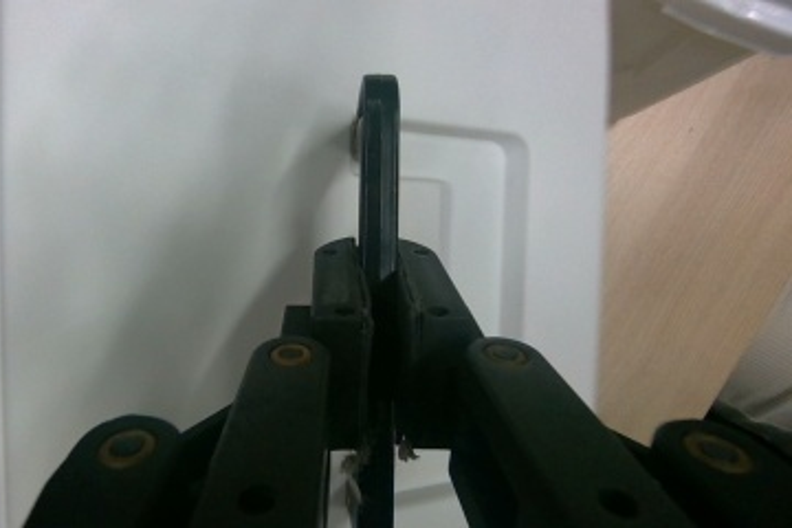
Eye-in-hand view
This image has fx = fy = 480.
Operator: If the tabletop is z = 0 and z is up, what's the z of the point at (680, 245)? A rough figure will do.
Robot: 0 mm.
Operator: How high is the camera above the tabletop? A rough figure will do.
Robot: 286 mm.
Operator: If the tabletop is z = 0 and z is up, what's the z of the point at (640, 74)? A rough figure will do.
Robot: 52 mm.
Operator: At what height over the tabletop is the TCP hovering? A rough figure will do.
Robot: 172 mm.
